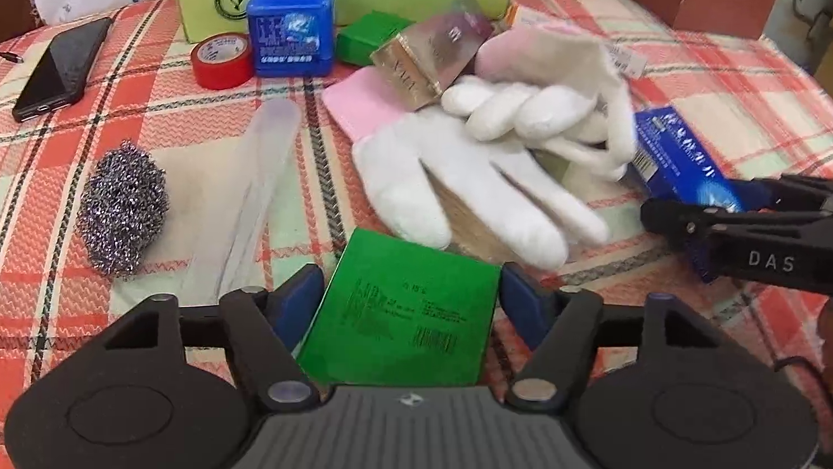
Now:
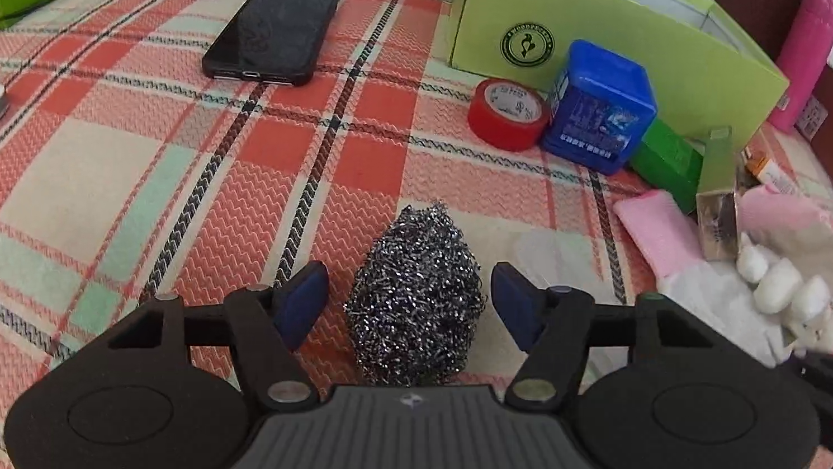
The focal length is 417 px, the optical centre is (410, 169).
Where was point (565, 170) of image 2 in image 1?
[277, 86]
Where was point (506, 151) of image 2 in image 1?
[224, 90]
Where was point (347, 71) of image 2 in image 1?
[108, 78]
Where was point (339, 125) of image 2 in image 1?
[99, 119]
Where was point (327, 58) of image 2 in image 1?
[96, 74]
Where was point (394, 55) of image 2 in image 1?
[144, 52]
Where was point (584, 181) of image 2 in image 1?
[295, 88]
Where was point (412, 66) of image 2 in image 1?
[157, 55]
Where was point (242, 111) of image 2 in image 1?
[39, 136]
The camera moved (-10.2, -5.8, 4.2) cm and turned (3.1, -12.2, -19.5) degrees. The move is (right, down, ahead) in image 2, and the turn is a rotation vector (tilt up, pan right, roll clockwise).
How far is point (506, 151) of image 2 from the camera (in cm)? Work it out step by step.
In image 1: (224, 90)
Lens distortion: too large to triangulate
Estimated depth ≈ 23.5 cm
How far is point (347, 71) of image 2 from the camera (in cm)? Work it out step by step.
In image 1: (108, 78)
Lens distortion: too large to triangulate
Estimated depth ≈ 25.9 cm
